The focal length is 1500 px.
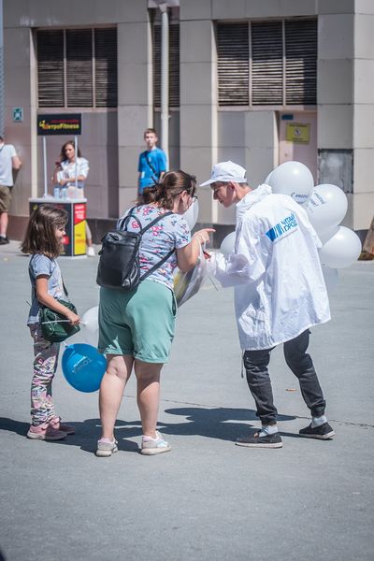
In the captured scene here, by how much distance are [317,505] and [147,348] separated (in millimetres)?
1585

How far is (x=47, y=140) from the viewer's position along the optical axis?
90.2ft

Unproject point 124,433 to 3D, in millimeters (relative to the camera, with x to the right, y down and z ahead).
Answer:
(-401, 985, 9632)

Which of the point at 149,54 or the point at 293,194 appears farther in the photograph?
the point at 149,54

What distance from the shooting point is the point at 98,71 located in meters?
26.4

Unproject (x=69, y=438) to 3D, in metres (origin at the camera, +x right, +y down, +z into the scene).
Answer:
(-0.74, 1.00, 9.46)

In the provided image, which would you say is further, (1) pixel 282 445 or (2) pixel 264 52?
(2) pixel 264 52

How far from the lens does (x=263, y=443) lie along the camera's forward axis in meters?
9.06

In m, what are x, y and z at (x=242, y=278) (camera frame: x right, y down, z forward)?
(0.33, -0.01, 8.86)

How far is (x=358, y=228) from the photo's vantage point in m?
23.1

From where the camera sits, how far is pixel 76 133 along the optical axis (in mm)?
23517

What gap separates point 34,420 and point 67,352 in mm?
512

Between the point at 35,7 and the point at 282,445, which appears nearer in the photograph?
the point at 282,445

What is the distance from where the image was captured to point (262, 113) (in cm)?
2420

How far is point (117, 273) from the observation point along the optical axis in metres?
8.43

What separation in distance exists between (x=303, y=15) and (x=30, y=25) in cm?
596

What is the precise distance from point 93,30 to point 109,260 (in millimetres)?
18464

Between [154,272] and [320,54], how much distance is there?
15.0m

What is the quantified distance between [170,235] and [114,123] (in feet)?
58.9

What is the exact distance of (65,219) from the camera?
948 centimetres

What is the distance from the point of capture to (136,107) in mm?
25644
